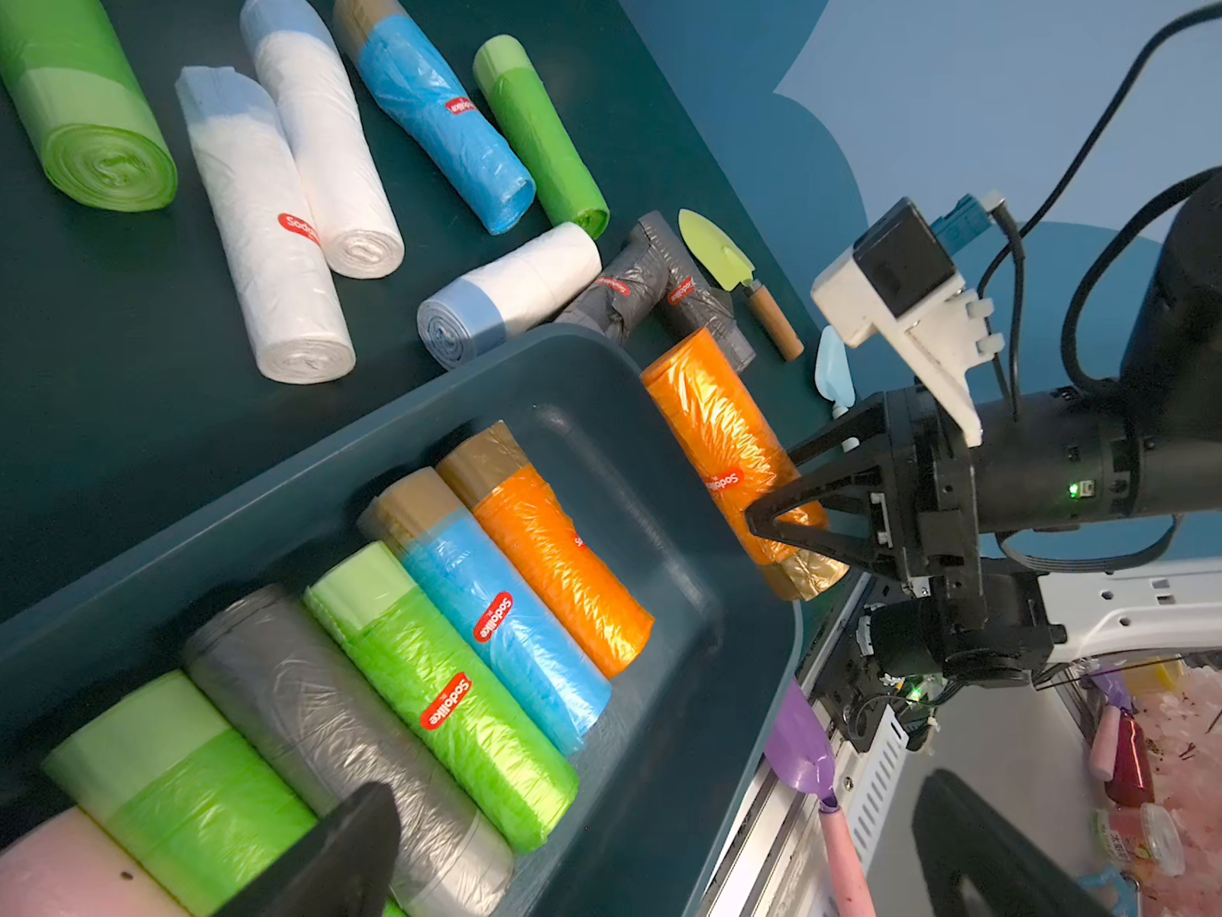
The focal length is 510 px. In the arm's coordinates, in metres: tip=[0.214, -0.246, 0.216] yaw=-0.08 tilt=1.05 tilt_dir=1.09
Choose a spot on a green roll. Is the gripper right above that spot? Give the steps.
Green roll: pixel (369, 603)
Where the gripper would land: (431, 769)
Gap right in the image ≈ -0.038 m
Gap up in the image ≈ 0.059 m
Image right, in the arm's axes = (cos(yaw), sin(yaw)) = (cos(-0.08), sin(-0.08)) = (0.997, -0.080)
Image up, in the arm's axes = (-sin(yaw), cos(yaw)) = (0.080, 0.997)
Move = gap right · image right + gap up · image up = -0.038 · (0.997, -0.080) + 0.059 · (0.080, 0.997) = (-0.033, 0.062) m
Goal = tip + move = (0.214, -0.246) + (-0.033, 0.062) = (0.181, -0.184) m
Length of the move = √((-0.033)² + 0.062²) = 0.070 m
Lined up (within 0.02 m)? 0.070 ≥ 0.02, so no
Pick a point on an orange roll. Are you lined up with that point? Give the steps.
Orange roll: pixel (486, 469)
Where the gripper would land: (431, 769)
Gap right in the image ≈ 0.003 m
Gap up in the image ≈ 0.131 m
Image right, in the arm's axes = (cos(yaw), sin(yaw)) = (cos(-0.08), sin(-0.08)) = (0.997, -0.080)
Image up, in the arm's axes = (-sin(yaw), cos(yaw)) = (0.080, 0.997)
Move = gap right · image right + gap up · image up = 0.003 · (0.997, -0.080) + 0.131 · (0.080, 0.997) = (0.013, 0.130) m
Goal = tip + move = (0.214, -0.246) + (0.013, 0.130) = (0.227, -0.116) m
Length of the move = √(0.013² + 0.130²) = 0.131 m
Lined up (within 0.02 m)? 0.131 ≥ 0.02, so no
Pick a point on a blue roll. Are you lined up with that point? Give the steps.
Blue roll: pixel (405, 71)
Where the gripper would land: (431, 769)
Gap right in the image ≈ -0.086 m
Gap up in the image ≈ 0.362 m
Image right, in the arm's axes = (cos(yaw), sin(yaw)) = (cos(-0.08), sin(-0.08)) = (0.997, -0.080)
Image up, in the arm's axes = (-sin(yaw), cos(yaw)) = (0.080, 0.997)
Move = gap right · image right + gap up · image up = -0.086 · (0.997, -0.080) + 0.362 · (0.080, 0.997) = (-0.057, 0.368) m
Goal = tip + move = (0.214, -0.246) + (-0.057, 0.368) = (0.157, 0.122) m
Length of the move = √((-0.057)² + 0.368²) = 0.372 m
Lined up (within 0.02 m)? 0.372 ≥ 0.02, so no
